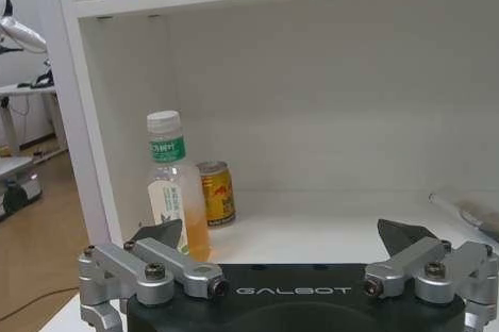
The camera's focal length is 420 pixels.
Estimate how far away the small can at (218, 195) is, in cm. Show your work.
Actual size ≈ 9.5 cm
Edge pixels: (212, 161), (223, 223)
Apparent size = √((223 − 212)² + (223 − 161)²) = 63 px
Distance = focal length × actual size ÷ apparent size = 420 × 9.5 ÷ 63 = 63.3 cm
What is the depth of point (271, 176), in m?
0.75
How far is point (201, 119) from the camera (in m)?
0.76
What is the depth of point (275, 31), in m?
0.68
